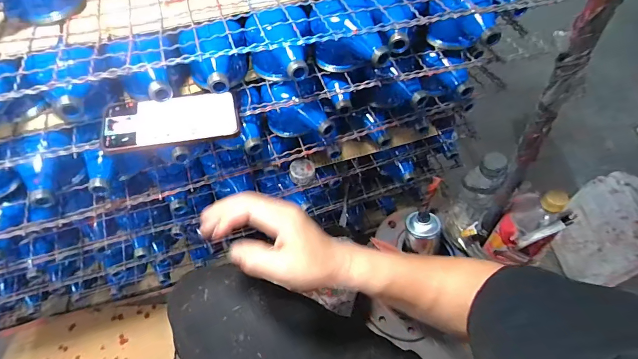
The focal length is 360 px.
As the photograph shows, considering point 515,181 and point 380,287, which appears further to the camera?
point 515,181

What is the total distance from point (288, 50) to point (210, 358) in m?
0.389

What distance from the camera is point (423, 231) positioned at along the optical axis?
705mm

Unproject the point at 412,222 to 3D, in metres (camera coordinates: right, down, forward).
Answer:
(0.178, 0.082, 0.713)

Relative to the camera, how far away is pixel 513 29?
57.5 centimetres

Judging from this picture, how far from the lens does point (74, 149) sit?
0.422 meters

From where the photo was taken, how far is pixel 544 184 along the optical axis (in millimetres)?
1133

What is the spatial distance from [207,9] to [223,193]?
0.310 metres

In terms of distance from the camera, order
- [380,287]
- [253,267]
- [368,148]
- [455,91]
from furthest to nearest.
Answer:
[368,148], [455,91], [380,287], [253,267]

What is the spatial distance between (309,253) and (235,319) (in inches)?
6.64

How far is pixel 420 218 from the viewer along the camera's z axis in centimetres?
70.8

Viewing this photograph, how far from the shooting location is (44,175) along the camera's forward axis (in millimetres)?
436

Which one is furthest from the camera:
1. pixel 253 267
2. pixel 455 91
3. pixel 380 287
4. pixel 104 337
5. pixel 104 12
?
pixel 104 337

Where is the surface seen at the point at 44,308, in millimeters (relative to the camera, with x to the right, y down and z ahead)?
(-581, 273, 749)

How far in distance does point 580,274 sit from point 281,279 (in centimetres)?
94.3

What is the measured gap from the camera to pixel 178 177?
1.819 ft

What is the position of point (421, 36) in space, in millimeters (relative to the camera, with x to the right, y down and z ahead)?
(153, -214, 548)

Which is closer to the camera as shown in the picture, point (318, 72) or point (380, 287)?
point (380, 287)

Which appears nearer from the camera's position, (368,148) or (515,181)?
(515,181)

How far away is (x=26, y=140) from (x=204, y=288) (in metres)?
0.284

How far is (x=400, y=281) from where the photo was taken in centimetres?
38.9

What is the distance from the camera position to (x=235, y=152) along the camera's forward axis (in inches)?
21.75

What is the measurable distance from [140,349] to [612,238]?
107.8 cm
